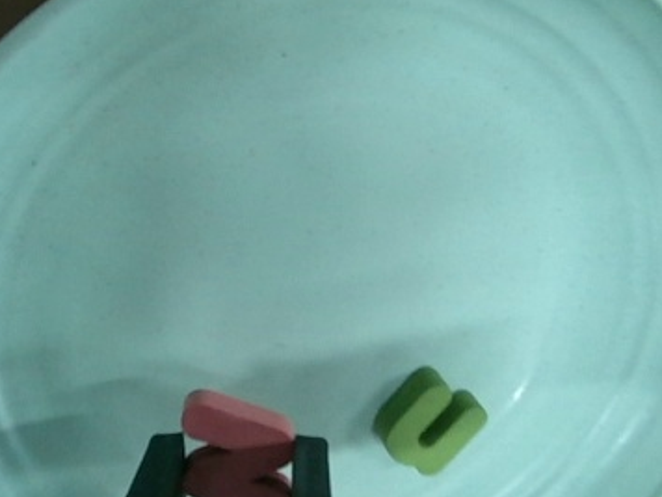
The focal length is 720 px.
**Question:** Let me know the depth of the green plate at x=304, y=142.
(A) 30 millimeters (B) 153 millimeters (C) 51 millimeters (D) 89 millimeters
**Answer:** B

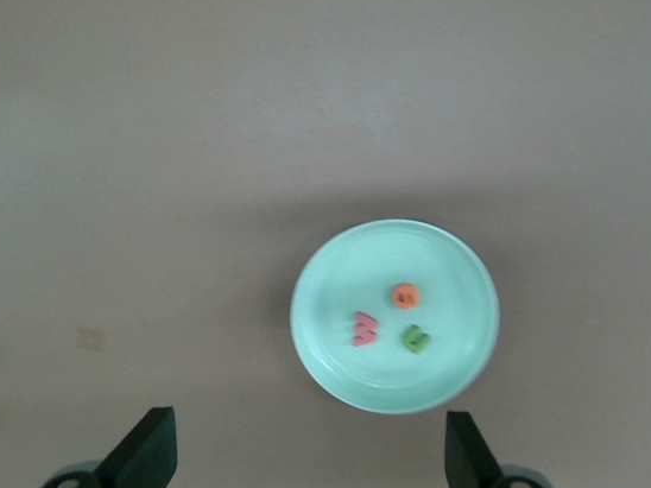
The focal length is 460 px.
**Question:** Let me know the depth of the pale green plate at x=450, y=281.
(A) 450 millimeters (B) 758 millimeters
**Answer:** A

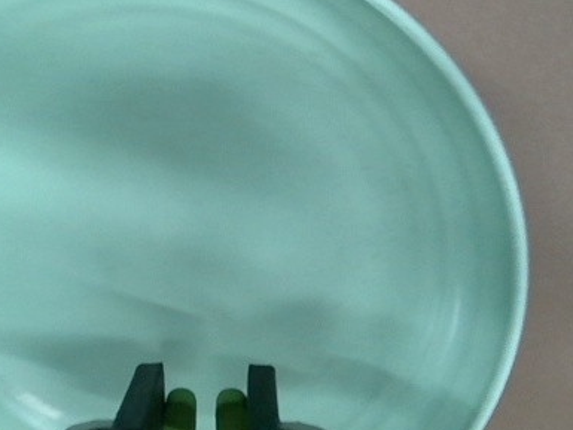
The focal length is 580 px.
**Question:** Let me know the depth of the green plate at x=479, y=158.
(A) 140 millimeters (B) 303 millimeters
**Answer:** A

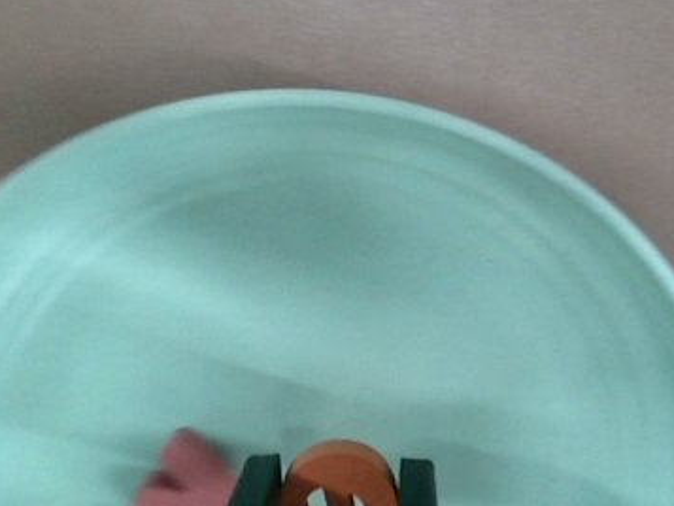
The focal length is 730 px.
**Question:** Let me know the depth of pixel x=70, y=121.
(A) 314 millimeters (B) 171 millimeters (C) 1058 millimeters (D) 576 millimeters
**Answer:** B

